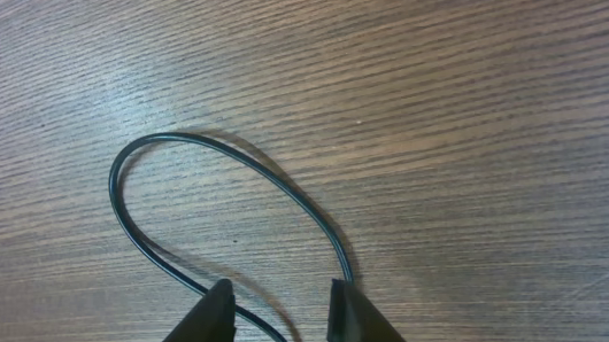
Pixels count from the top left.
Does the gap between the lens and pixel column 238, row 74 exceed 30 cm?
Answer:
no
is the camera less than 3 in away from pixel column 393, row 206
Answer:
no
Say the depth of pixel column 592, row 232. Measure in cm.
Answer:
12.6 cm
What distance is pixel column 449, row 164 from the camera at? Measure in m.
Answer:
0.132 m
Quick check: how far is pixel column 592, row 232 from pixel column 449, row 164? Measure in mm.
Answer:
49 mm
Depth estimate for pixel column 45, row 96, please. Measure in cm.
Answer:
16.7 cm
